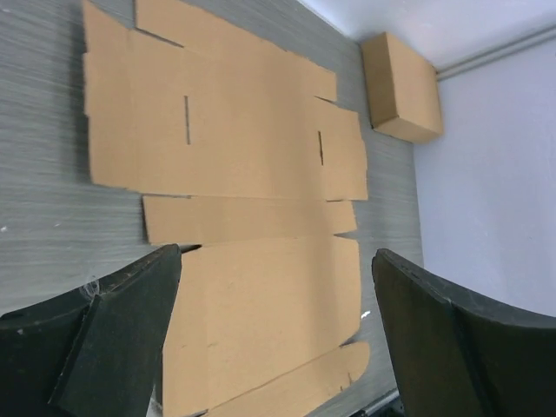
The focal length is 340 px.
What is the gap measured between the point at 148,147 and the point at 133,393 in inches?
11.96

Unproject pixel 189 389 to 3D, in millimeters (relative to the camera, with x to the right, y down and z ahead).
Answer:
(-95, 191, 359)

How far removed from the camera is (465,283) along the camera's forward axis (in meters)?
0.806

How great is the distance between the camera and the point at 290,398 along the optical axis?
459 millimetres

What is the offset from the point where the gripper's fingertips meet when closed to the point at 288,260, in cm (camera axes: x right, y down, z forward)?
(1.7, 5.5, 34.2)

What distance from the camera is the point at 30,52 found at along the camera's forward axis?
29.6 cm

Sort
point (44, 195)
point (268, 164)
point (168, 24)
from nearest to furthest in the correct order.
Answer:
1. point (44, 195)
2. point (168, 24)
3. point (268, 164)

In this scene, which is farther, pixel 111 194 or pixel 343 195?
pixel 343 195

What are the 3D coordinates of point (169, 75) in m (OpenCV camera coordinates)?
(-0.126, -0.156, 0.392)

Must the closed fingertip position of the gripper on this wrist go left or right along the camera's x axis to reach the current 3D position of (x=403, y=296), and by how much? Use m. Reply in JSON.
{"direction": "right", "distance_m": 0.043}

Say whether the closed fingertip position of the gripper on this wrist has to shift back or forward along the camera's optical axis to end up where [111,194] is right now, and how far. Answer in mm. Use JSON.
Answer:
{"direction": "forward", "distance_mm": 180}

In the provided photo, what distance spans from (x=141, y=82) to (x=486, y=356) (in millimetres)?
392

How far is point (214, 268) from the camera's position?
0.399 metres

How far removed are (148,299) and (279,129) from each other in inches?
16.98

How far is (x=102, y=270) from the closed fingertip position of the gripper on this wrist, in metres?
0.234

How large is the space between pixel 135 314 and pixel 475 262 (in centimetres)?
86.3

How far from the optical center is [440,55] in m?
0.820

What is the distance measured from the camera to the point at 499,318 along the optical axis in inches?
2.73

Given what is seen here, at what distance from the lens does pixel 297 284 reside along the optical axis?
1.630 feet

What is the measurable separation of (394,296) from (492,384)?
0.173 feet

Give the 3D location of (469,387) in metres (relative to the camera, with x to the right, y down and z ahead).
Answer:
(0.041, 0.038, 0.073)

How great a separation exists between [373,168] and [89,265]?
56.1 cm

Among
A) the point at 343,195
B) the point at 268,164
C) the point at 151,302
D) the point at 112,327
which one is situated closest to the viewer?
the point at 112,327

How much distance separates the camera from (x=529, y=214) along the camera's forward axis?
729mm

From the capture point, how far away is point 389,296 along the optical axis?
0.125 metres

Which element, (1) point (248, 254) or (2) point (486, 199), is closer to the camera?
(1) point (248, 254)

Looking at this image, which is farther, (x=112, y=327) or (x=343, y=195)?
(x=343, y=195)
